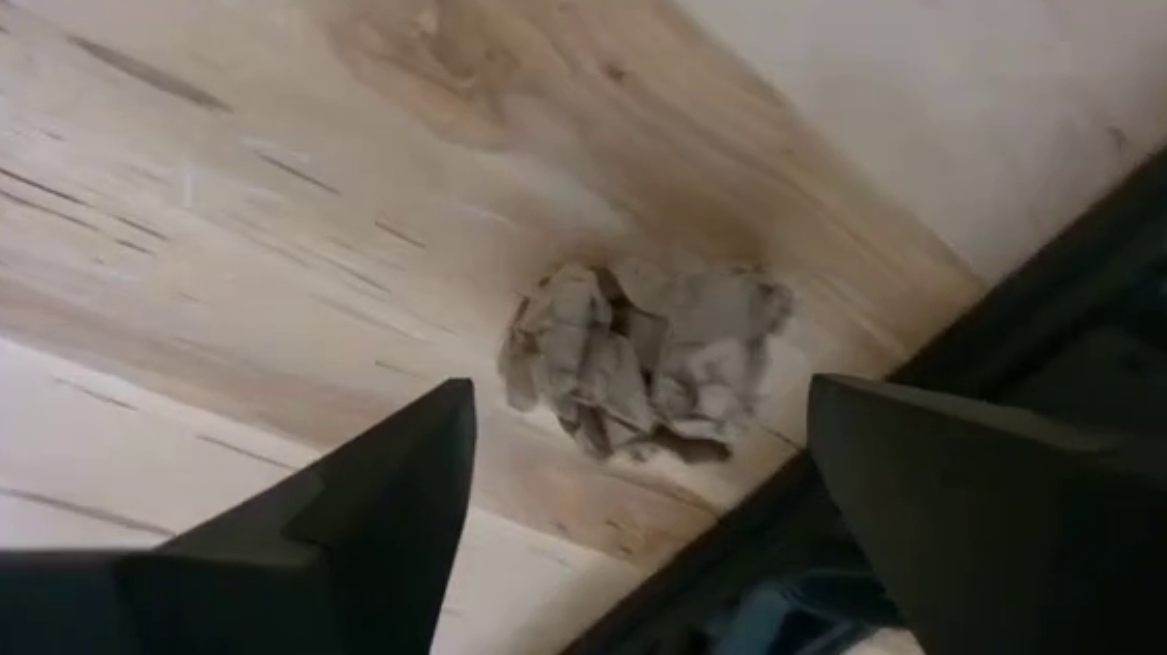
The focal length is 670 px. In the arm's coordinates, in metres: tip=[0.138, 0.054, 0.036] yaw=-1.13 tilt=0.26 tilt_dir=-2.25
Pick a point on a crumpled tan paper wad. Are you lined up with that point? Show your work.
Crumpled tan paper wad: at (641, 359)
Going straight down, the gripper lands at: (597, 241)
Error right in the picture ≈ 0.009 m
Error up in the picture ≈ -0.023 m
Picture right, in the arm's axes = (cos(yaw), sin(yaw)) = (cos(-1.13), sin(-1.13)) = (0.427, -0.904)
Picture up, in the arm's axes = (-sin(yaw), cos(yaw)) = (0.904, 0.427)
Move = error right × picture right + error up × picture up = 0.009 × (0.427, -0.904) + (-0.023) × (0.904, 0.427) = (-0.017, -0.018) m
Goal = tip + move = (0.138, 0.054) + (-0.017, -0.018) = (0.121, 0.036) m
Distance to move = √((-0.017)² + (-0.018)²) = 0.025 m
Lined up (within 0.02 m)? 0.025 ≥ 0.02, so no
